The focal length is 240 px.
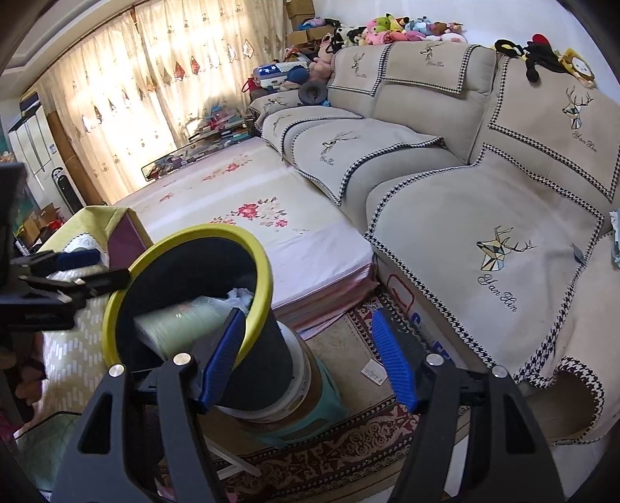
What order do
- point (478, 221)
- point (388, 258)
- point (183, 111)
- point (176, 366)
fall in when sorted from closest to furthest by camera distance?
point (176, 366) < point (478, 221) < point (388, 258) < point (183, 111)

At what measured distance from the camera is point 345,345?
2.696 ft

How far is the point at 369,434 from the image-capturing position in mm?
576

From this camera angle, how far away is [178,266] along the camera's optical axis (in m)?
0.31

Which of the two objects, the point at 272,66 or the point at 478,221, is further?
the point at 272,66

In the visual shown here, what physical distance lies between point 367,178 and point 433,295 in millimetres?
442

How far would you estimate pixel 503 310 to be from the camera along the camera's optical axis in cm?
34.9

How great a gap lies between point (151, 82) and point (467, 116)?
2.85 meters

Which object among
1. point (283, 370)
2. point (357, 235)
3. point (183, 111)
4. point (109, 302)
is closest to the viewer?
point (109, 302)

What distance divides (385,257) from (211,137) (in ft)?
7.46

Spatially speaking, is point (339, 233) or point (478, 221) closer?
point (478, 221)

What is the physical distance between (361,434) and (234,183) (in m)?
1.51

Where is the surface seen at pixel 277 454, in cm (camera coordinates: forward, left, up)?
(56.5, 10.1, -65.5)

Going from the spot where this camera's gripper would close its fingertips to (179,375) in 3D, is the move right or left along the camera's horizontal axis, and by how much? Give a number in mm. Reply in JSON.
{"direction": "left", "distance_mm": 44}

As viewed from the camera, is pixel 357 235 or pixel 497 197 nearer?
pixel 497 197

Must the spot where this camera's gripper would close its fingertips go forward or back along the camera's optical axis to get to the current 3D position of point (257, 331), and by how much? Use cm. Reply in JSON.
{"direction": "forward", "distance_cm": 5.7}

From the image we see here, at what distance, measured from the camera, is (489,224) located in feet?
1.53

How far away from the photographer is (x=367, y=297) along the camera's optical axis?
0.94 metres

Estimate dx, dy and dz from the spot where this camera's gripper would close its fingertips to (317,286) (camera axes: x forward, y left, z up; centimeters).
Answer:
(66.5, -3.1, -7.4)

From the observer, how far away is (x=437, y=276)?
19.65 inches

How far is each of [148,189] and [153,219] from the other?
81.2 cm

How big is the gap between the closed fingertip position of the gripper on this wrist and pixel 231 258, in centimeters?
21.1

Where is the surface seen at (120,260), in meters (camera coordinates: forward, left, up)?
(0.475, 0.484, -0.021)

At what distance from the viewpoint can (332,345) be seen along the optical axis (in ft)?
2.72

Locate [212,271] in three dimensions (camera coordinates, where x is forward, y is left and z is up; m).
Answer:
(0.333, 0.141, -0.028)

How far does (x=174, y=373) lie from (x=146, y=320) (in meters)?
0.26

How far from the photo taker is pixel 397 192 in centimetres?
64.0
